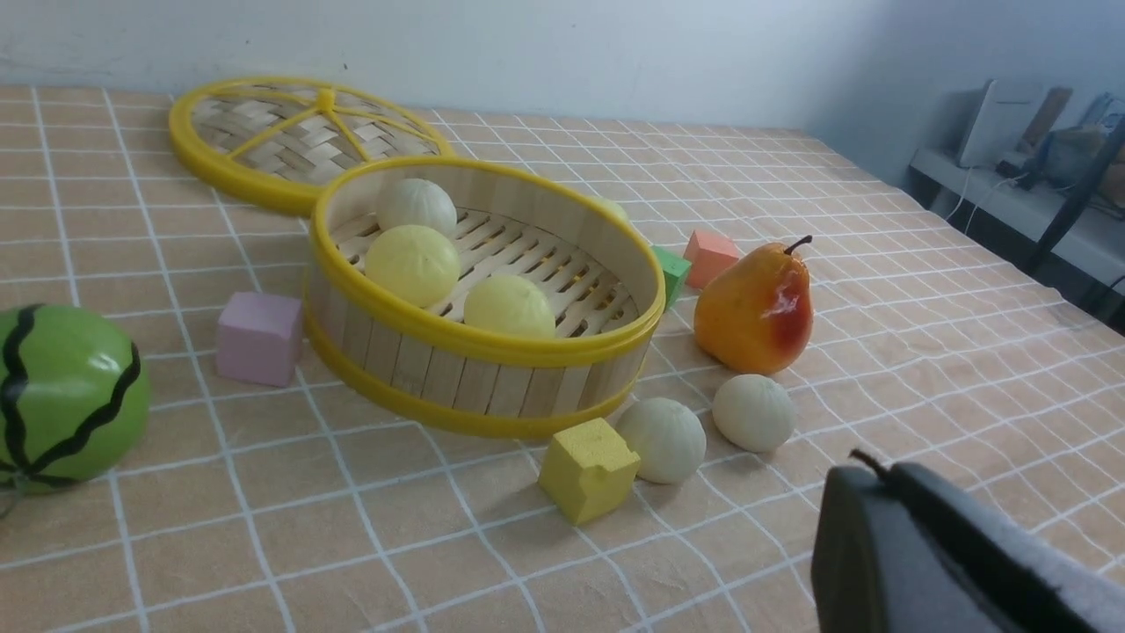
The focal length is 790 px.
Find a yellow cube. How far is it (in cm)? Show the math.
Pixel: (591, 464)
Endpoints: (558, 432), (617, 505)
Apparent span = sqrt((617 - 558)**2 + (505 - 432)**2) = 94 px
True span ~ 5.0 cm
Distance from the camera = focal length * true span / apparent span = 790 * 5.0 / 94 = 42.0 cm
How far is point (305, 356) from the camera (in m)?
0.451
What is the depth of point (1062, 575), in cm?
8.9
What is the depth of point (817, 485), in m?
0.482
